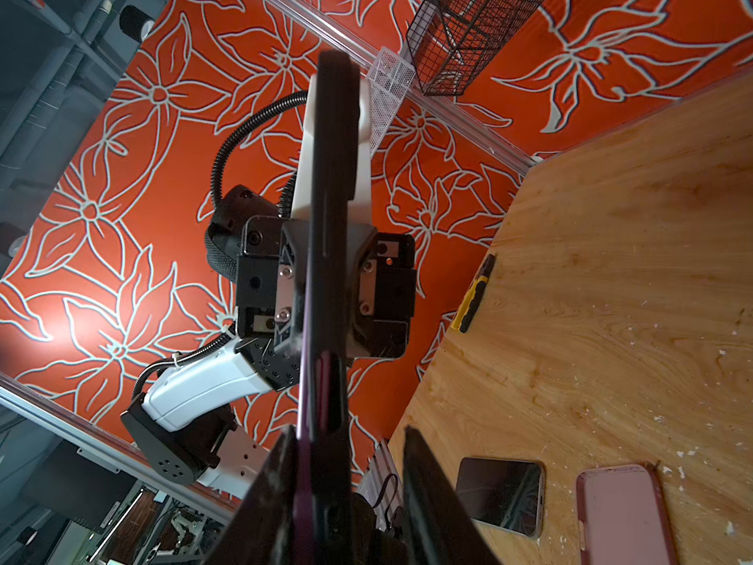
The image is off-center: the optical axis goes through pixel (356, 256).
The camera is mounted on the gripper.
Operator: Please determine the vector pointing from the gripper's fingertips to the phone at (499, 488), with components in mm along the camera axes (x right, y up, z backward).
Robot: (190, -227, -333)
